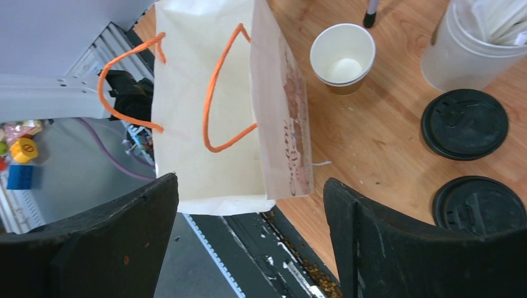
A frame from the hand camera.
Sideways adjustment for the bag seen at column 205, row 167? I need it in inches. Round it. Should be 2 in left.
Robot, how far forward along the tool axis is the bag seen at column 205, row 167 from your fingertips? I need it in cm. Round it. 8 cm along the approach axis.
